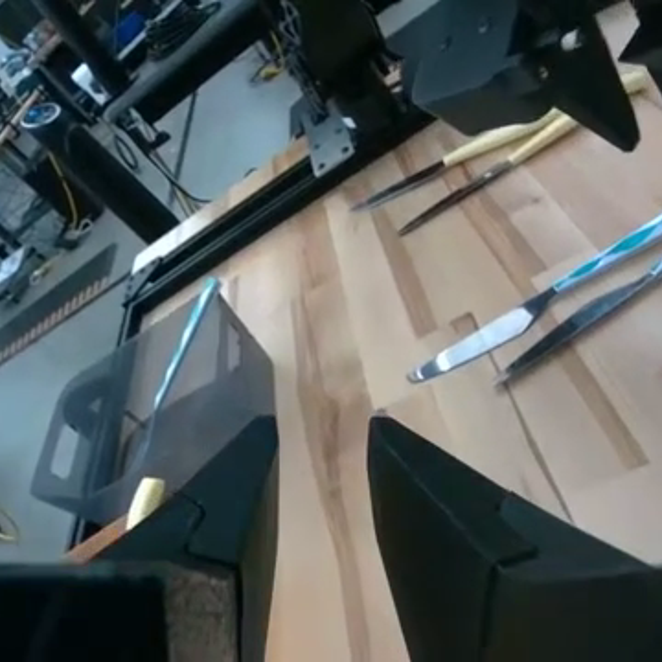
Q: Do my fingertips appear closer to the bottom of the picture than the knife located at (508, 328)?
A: yes
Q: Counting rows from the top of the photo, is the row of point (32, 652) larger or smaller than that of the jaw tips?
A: larger
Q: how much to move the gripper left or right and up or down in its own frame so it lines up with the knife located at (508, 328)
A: right 14.5 cm / down 7.2 cm
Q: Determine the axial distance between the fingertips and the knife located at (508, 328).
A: around 27.3 cm
